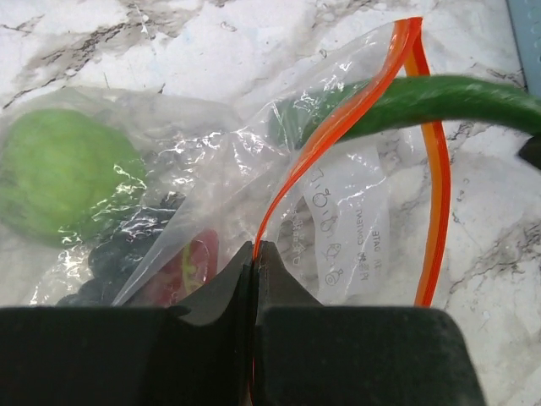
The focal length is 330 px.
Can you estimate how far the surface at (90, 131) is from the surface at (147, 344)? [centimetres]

The distance is about 21.1cm.

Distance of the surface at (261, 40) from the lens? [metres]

Maybe 0.259m.

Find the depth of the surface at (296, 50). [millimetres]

266mm or so.

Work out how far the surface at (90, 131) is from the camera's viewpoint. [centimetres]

Depth: 20.5cm.

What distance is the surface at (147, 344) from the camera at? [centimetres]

Depth: 3.1cm.

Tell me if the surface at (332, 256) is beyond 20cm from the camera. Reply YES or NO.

YES

